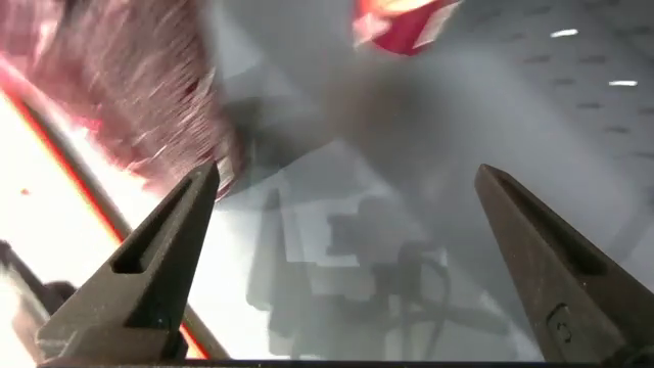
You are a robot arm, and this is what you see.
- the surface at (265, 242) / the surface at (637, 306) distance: 173 millimetres
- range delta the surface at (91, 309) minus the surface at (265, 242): -144 millimetres
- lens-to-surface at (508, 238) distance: 99 millimetres
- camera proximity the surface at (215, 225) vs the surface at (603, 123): The surface at (215, 225)
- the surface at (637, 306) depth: 67 millimetres
